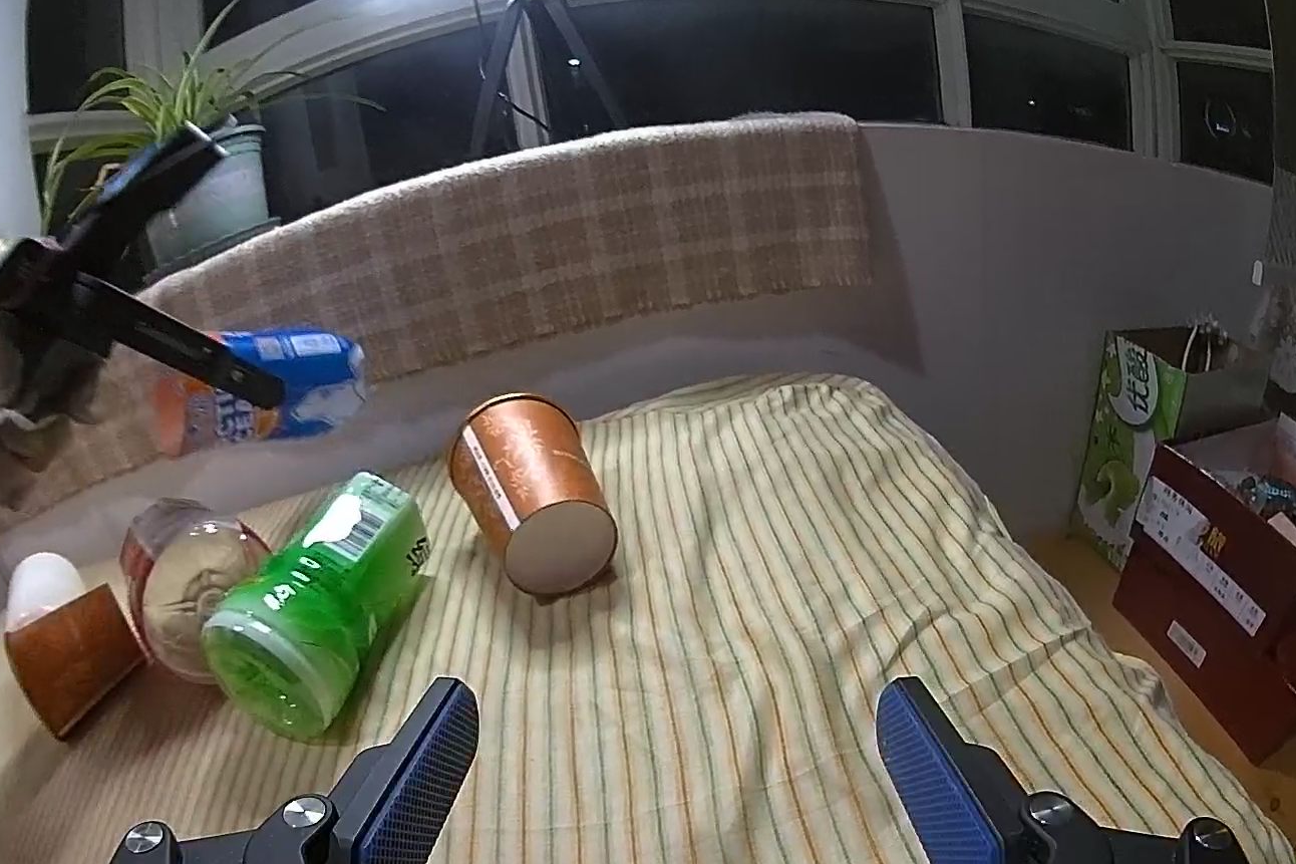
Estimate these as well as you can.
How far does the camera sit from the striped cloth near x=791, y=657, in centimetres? 21.9 centimetres
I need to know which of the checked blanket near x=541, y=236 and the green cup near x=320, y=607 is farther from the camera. the checked blanket
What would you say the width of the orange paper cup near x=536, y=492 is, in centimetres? 5.7 centimetres
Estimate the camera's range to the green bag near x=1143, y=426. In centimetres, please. 47.1 centimetres
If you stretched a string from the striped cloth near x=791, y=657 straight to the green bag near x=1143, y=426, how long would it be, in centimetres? 50.0 centimetres
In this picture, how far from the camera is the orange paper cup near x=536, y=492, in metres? 0.247 metres
